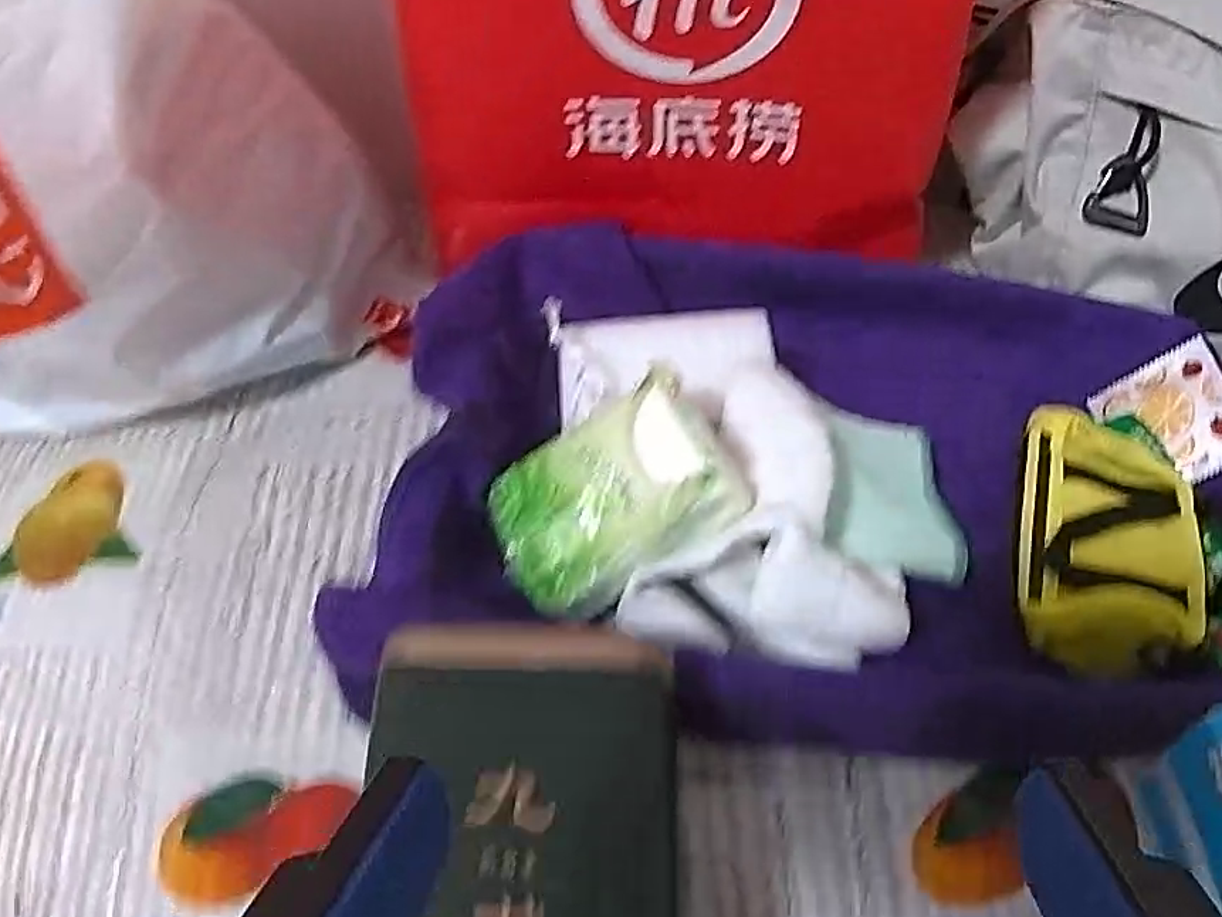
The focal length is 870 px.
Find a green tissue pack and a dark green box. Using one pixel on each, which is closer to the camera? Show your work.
Green tissue pack: pixel (608, 506), depth ≈ 27.0 cm
Dark green box: pixel (530, 860), depth ≈ 18.7 cm
Comparison: 18.7 < 27.0
Closer: dark green box
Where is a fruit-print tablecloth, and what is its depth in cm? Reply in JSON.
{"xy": [83, 761], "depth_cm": 23.9}
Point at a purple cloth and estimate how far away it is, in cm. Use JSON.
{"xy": [863, 676], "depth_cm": 25.5}
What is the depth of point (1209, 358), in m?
0.346
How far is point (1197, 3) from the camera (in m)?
0.321
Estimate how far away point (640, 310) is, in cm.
35.8
